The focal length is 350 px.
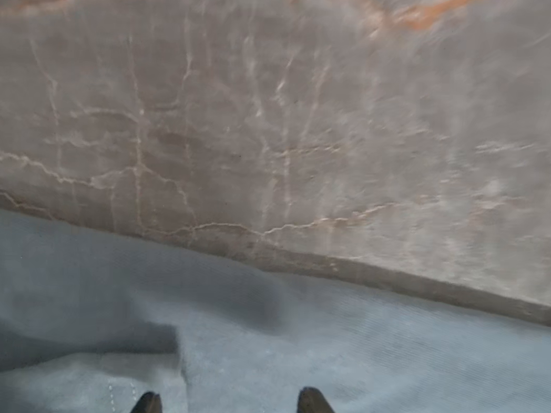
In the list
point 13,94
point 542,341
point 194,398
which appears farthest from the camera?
point 542,341

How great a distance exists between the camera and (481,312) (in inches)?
5.78

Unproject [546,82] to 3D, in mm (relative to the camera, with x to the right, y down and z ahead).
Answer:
(97, -42, 143)

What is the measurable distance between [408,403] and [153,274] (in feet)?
0.353

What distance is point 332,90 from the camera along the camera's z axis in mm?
118

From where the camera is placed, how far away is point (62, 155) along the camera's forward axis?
0.311 feet

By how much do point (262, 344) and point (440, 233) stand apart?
0.075 metres

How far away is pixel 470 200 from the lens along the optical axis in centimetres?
13.9

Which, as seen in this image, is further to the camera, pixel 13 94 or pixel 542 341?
pixel 542 341

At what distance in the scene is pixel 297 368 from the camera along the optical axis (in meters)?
0.125

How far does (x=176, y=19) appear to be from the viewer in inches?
3.95

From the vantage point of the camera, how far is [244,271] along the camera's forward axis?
0.116 metres

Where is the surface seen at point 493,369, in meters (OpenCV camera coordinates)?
(0.085, 0.061, 0.151)

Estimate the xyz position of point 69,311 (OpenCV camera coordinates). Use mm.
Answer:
(-63, 30, 100)

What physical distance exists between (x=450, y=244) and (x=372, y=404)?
2.48 inches

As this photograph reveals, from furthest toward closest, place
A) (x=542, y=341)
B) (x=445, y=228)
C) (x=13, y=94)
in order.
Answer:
(x=542, y=341)
(x=445, y=228)
(x=13, y=94)

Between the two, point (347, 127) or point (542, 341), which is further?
point (542, 341)

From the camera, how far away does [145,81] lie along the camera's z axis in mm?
100

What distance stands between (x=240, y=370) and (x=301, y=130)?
0.078m

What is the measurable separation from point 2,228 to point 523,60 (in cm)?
18.0

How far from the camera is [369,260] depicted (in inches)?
5.09

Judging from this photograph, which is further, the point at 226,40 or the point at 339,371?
the point at 339,371

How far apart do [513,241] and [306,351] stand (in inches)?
3.51
